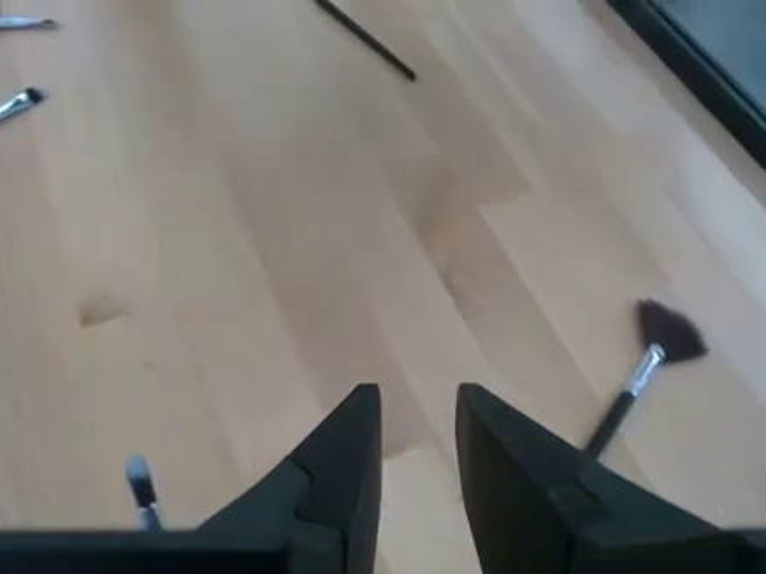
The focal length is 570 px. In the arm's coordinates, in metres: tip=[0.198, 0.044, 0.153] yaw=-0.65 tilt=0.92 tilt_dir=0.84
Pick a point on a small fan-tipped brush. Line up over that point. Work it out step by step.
Small fan-tipped brush: pixel (642, 376)
Where the gripper would land: (361, 555)
Offset right in the image: about 0.152 m
Offset up in the image: about 0.094 m
Image right, in the arm's axes = (cos(yaw), sin(yaw)) = (cos(-0.65), sin(-0.65)) = (0.796, -0.605)
Image up, in the arm's axes = (-sin(yaw), cos(yaw)) = (0.605, 0.796)
Move = offset right * image right + offset up * image up = 0.152 * (0.796, -0.605) + 0.094 * (0.605, 0.796) = (0.178, -0.017) m
Target = tip + move = (0.198, 0.044) + (0.178, -0.017) = (0.376, 0.027) m
Length of the move = sqrt(0.178^2 + (-0.017)^2) = 0.179 m
Lined up to begin with (within 0.02 m)? 0.179 >= 0.02, so no
